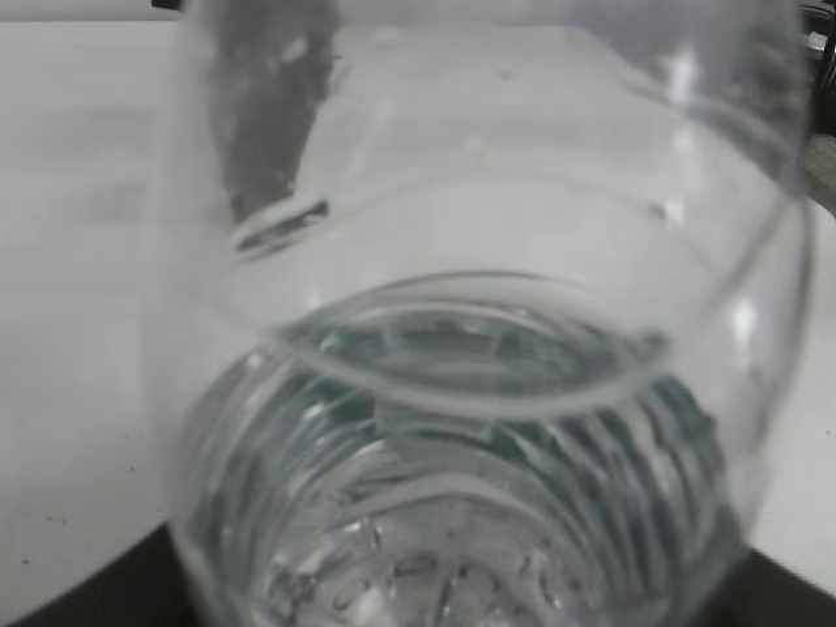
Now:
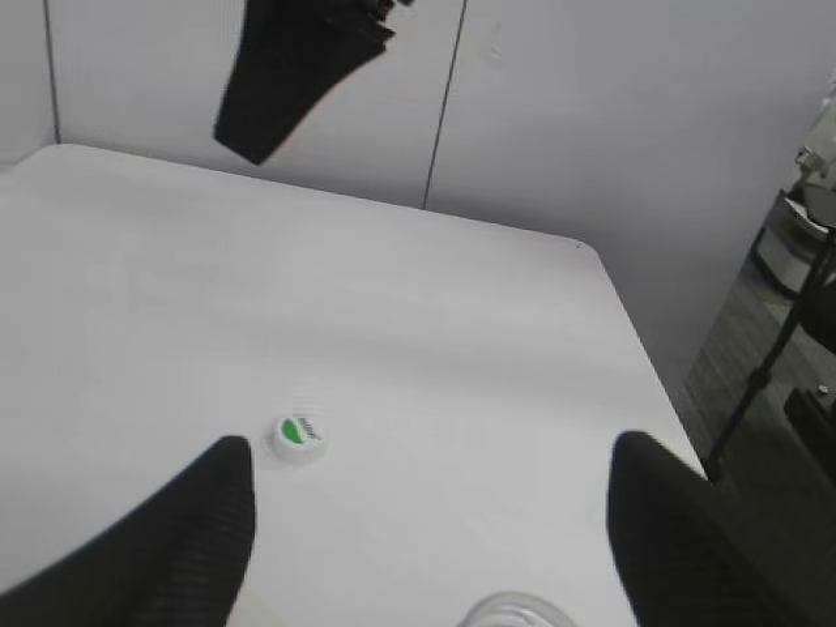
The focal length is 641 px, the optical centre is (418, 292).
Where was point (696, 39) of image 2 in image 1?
out of view
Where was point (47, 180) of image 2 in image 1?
out of view
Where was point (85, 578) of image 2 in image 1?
on the gripper
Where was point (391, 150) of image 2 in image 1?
out of view
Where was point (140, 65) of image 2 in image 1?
out of view
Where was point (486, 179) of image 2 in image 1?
out of view
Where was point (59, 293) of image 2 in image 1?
out of view
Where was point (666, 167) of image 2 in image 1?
out of view
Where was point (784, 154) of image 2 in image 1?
out of view
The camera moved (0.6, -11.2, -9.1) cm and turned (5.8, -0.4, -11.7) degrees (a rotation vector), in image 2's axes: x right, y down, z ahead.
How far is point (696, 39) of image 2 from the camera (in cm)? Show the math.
In image 1: out of view, so can't triangulate
Depth ≈ 69.9 cm
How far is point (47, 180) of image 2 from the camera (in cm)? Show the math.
In image 1: out of view, so can't triangulate
Depth ≈ 61.6 cm
